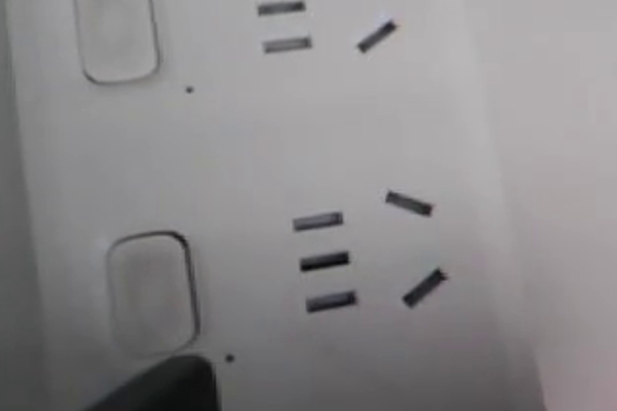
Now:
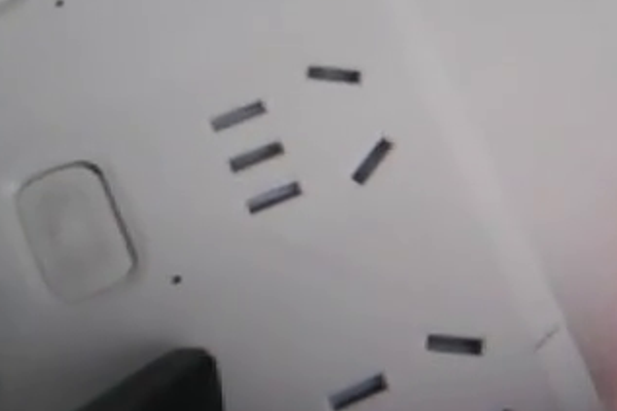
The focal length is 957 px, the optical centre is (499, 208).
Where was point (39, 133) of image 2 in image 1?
[142, 199]
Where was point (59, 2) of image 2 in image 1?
[189, 90]
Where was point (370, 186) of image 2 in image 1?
[417, 311]
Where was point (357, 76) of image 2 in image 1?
[429, 209]
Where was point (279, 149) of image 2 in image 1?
[346, 259]
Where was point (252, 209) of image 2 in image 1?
[309, 308]
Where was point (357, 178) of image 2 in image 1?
[407, 301]
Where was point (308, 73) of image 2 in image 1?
[387, 196]
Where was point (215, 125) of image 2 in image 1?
[296, 225]
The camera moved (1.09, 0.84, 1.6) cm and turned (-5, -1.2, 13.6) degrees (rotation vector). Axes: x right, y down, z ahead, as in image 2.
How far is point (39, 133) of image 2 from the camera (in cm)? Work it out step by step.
Match in image 1: (142, 199)
Lens distortion: small
Corrected for the turn = (142, 199) rotated by (5, 1.2, -13.6) degrees = (162, 198)
Parallax in x = 162 − 39 = 123 px
Pixels from centre = 162 − 499 = -337 px
Depth = (focal length × move right − pixels from centre × move ahead) / parallax = (957 × 1.09 − (-337) × 1.6) / 123 = (1043.13 − (-539.2)) / 123 = 1582.33 / 123 = 12.9 cm
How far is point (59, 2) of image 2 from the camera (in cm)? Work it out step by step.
Match in image 1: (189, 90)
Lens distortion: small
Corrected for the turn = (189, 90) rotated by (5, 1.2, -13.6) degrees = (179, 81)
Parallax in x = 179 − 59 = 120 px
Pixels from centre = 179 − 499 = -320 px
Depth = (focal length × move right − pixels from centre × move ahead) / parallax = (957 × 1.09 − (-320) × 1.6) / 120 = (1043.13 − (-512)) / 120 = 1555.13 / 120 = 13.0 cm
